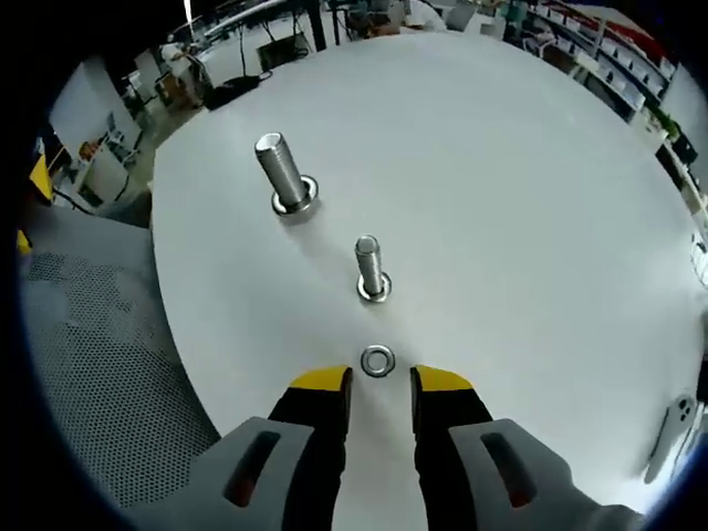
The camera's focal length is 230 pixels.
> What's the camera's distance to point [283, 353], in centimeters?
13.3
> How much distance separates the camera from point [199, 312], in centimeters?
14.4
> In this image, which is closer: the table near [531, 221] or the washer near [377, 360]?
washer
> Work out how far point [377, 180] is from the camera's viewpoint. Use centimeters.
18.0
